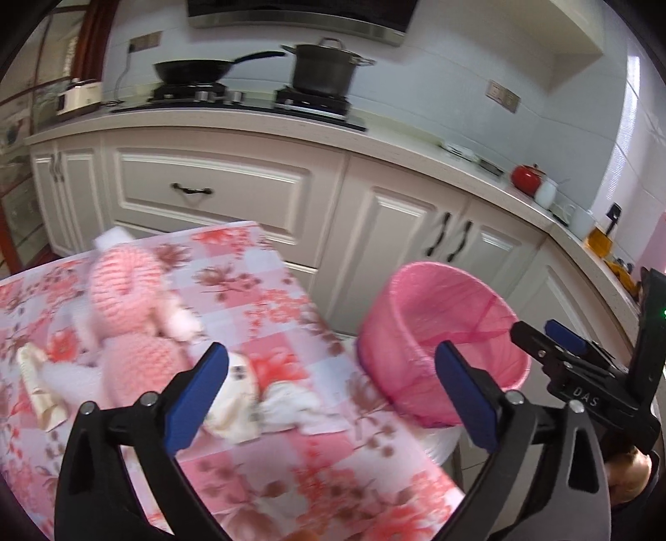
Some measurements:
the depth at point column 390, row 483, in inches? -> 7.4 inches.
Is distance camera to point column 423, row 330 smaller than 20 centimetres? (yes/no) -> No.
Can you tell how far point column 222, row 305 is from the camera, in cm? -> 31.4 centimetres.
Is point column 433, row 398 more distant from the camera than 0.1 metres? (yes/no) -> Yes.
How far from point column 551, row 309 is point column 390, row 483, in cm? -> 60.3 centimetres.
